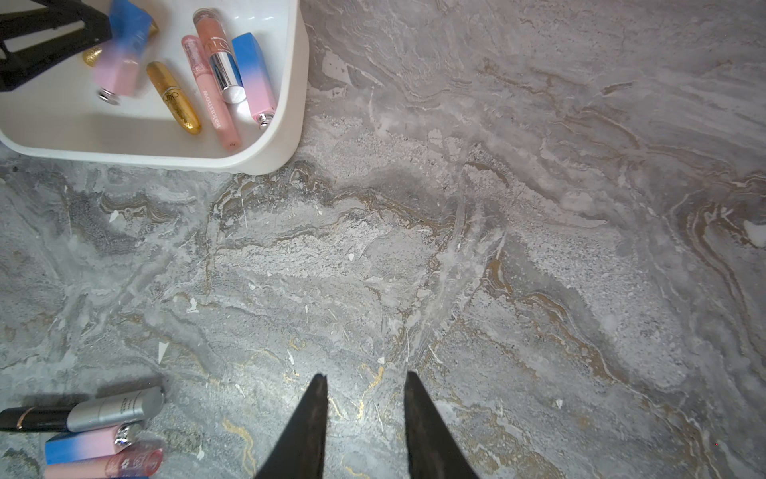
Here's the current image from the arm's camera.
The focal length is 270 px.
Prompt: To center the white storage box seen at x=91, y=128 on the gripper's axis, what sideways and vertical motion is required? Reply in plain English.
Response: The sideways and vertical offset from the gripper's axis to the white storage box seen at x=91, y=128 is 28.4 centimeters left and 5.8 centimeters up.

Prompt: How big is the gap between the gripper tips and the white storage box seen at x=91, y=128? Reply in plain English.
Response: From the end effector fingertips to the white storage box it is 36.7 centimeters.

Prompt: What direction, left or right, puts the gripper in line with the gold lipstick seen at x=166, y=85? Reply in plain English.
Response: With the gripper as reference, the gold lipstick seen at x=166, y=85 sits to the left.

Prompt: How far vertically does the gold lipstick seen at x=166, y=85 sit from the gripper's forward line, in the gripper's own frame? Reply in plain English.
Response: For the arm to point straight at the gold lipstick seen at x=166, y=85, its up/down shift in the gripper's own frame is 9.4 centimeters up.

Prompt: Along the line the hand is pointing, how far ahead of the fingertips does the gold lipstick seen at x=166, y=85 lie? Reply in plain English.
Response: The axial distance from the jaws to the gold lipstick seen at x=166, y=85 is 21.0 centimeters.

